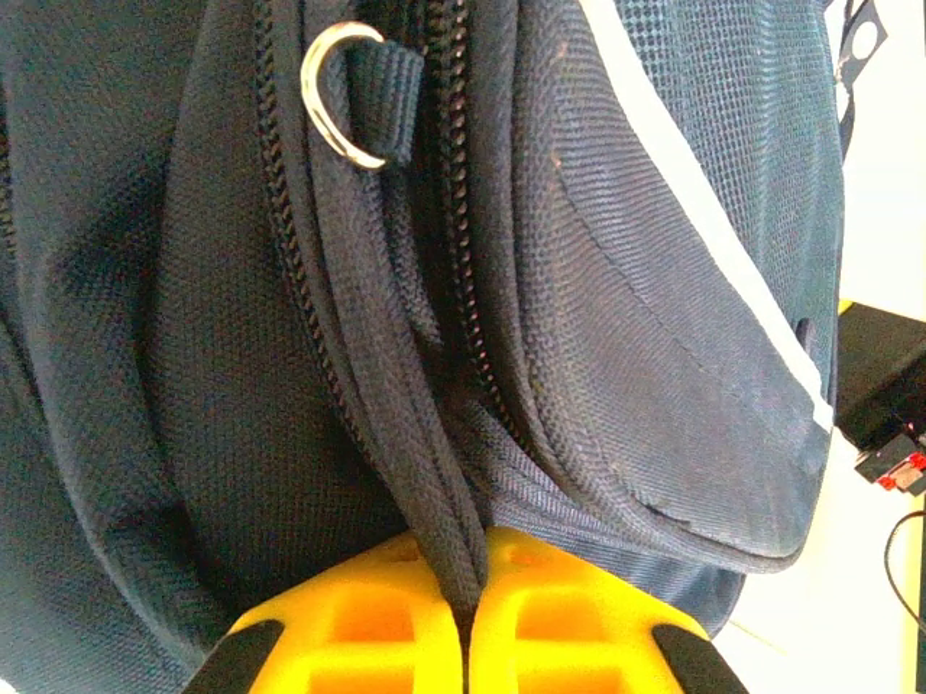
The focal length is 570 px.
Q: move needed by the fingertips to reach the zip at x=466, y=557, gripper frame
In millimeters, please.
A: My fingers reach the zip at x=466, y=557 once I move 1 mm to the left, 16 mm up and 15 mm back.
